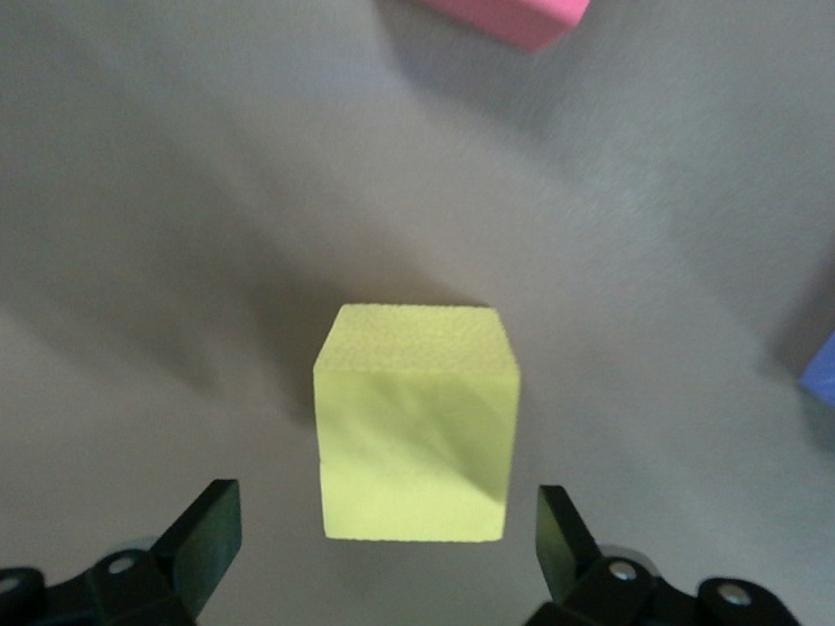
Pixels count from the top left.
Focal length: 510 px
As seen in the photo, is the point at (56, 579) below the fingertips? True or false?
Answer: True.
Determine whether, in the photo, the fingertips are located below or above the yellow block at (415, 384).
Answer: The fingertips appear below the yellow block at (415, 384) in the photo.
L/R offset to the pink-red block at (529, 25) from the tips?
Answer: That's 3.8 cm right.
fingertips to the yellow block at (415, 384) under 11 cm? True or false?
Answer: true
